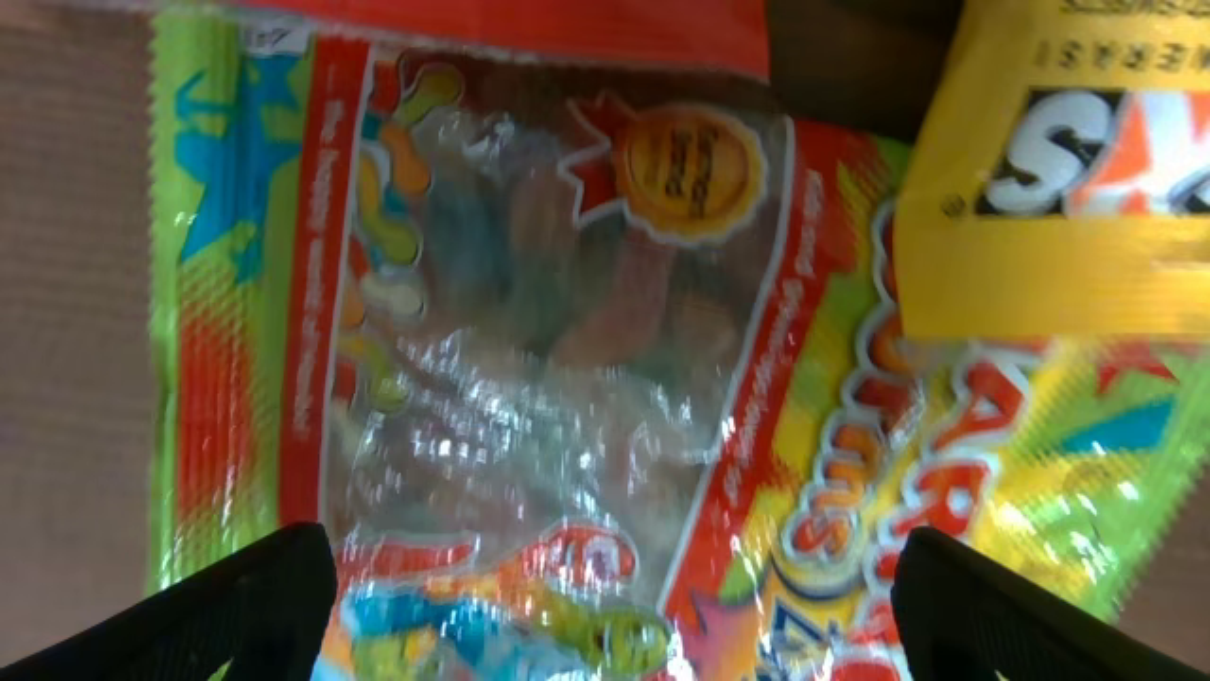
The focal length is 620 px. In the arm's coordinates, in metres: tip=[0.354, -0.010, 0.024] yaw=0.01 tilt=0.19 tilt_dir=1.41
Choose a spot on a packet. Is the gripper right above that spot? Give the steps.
Packet: pixel (619, 494)
Spot straight below the gripper: (600, 466)
Error right in the picture: about 0.004 m
Error up in the picture: about -0.007 m
Picture right, in the arm's axes = (cos(yaw), sin(yaw)) = (cos(0.01), sin(0.01)) = (1.000, 0.010)
Picture up, in the arm's axes = (-sin(yaw), cos(yaw)) = (-0.010, 1.000)
Move = error right * picture right + error up * picture up = 0.004 * (1.000, 0.010) + (-0.007) * (-0.010, 1.000) = (0.004, -0.007) m
Goal = tip + move = (0.354, -0.010) + (0.004, -0.007) = (0.358, -0.017) m
Distance to move = sqrt(0.004^2 + (-0.007)^2) = 0.008 m
Lined up (within 0.02 m)? 0.008 < 0.02, so yes
